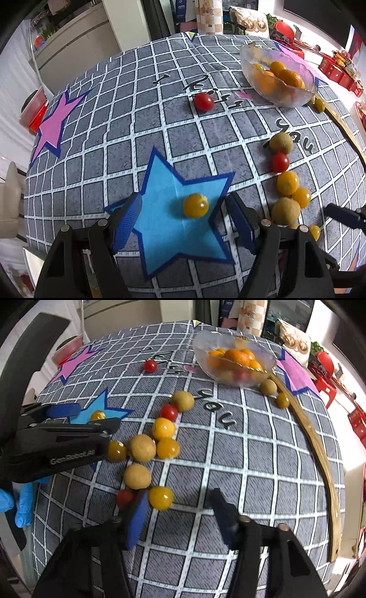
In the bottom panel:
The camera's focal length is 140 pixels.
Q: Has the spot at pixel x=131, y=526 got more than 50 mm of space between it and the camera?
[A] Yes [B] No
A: [A] Yes
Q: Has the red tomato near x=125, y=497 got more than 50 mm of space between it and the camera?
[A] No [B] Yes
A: [B] Yes
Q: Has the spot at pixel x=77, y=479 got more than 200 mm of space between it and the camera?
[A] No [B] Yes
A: [A] No
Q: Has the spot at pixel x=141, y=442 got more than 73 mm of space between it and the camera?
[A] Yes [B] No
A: [A] Yes
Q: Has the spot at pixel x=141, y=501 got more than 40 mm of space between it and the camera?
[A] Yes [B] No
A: [A] Yes
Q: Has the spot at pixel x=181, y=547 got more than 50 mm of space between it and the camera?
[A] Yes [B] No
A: [A] Yes
